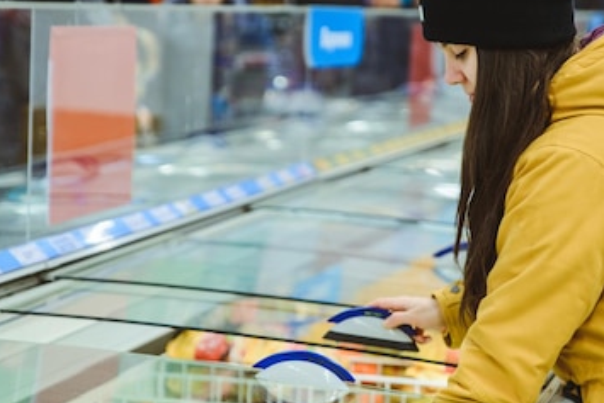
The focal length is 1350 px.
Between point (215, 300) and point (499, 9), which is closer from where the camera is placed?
point (499, 9)

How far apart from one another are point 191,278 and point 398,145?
274cm

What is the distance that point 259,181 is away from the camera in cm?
437

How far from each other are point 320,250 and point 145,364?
1205 mm

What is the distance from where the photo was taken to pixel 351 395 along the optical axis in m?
2.25

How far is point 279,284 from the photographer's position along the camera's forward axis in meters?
3.05

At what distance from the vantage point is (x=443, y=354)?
237cm

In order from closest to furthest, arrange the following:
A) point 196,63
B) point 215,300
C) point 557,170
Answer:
point 557,170
point 215,300
point 196,63

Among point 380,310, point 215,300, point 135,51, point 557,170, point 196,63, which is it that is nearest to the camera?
point 557,170

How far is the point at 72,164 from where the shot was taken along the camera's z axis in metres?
3.22

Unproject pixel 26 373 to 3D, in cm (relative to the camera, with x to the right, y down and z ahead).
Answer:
(-45, 28, 222)

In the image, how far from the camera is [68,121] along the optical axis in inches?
125

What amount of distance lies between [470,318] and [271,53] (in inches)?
118

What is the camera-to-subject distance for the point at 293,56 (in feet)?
16.5

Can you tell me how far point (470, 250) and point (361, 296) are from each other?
0.96 metres

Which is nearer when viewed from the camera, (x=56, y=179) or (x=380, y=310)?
(x=380, y=310)

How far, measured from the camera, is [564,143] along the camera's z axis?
5.99ft

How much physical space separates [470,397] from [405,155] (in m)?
3.71

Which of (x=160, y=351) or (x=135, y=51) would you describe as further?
(x=135, y=51)

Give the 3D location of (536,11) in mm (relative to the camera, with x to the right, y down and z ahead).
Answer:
(330, -268, 1885)

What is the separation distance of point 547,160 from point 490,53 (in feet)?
0.65

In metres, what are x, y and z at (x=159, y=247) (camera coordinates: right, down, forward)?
(-0.36, 0.12, 3.39)

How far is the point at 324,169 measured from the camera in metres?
4.85
